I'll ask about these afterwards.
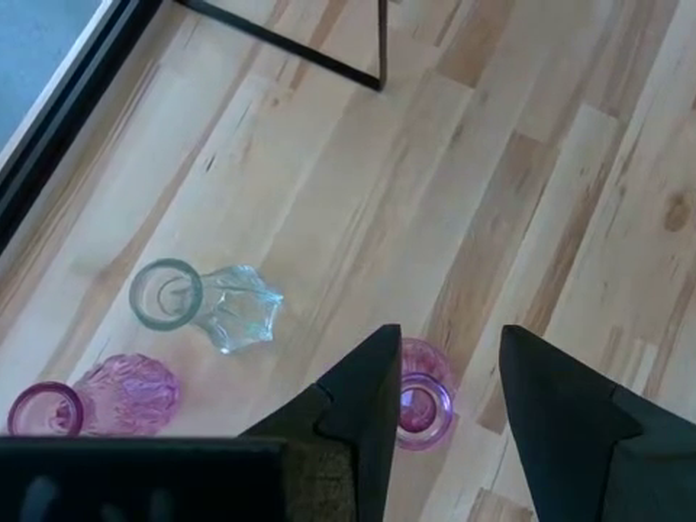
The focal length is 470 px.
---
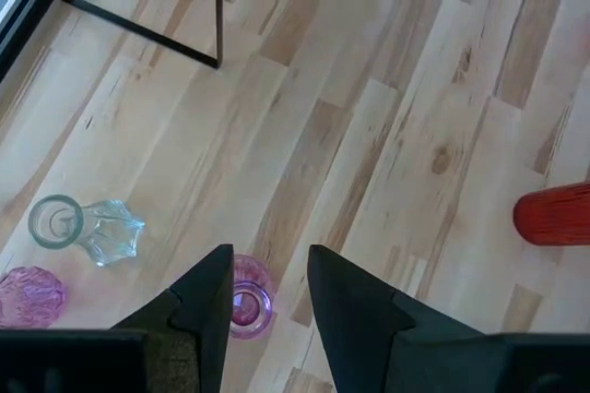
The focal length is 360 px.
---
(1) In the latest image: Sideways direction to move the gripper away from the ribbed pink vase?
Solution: right
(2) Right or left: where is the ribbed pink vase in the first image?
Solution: left
